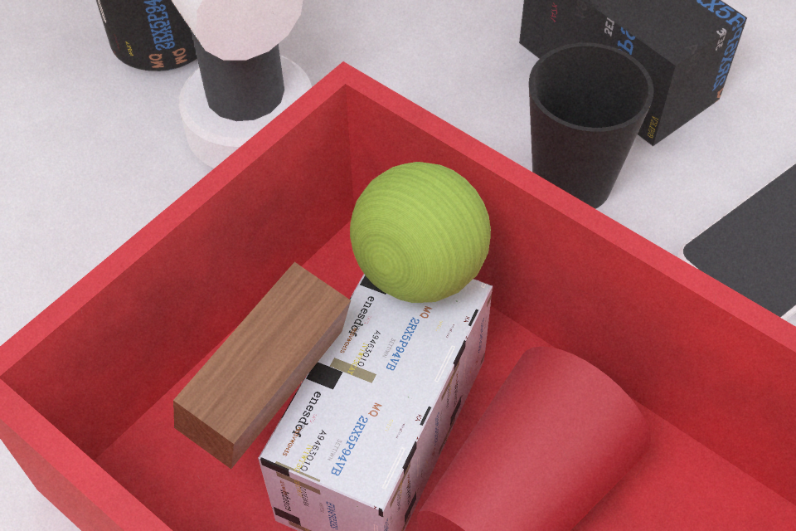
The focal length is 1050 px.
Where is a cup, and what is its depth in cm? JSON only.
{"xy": [590, 101], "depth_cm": 66.0}
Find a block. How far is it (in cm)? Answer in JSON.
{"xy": [260, 365], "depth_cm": 47.1}
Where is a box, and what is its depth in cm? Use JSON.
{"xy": [654, 36], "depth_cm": 65.4}
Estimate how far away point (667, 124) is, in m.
0.691
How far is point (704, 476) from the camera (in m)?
0.561
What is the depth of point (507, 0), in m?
0.788
